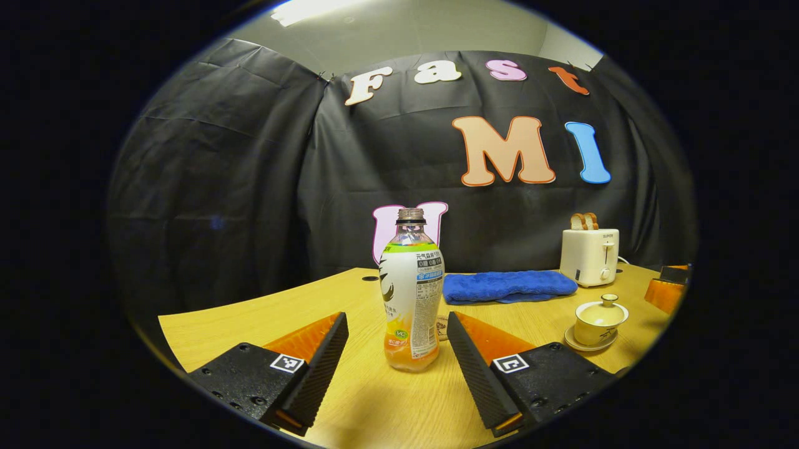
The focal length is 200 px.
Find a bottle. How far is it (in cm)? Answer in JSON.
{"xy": [412, 260], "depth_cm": 16.5}
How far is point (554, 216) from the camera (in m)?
0.546
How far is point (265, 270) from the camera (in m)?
0.692
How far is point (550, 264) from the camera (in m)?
0.557
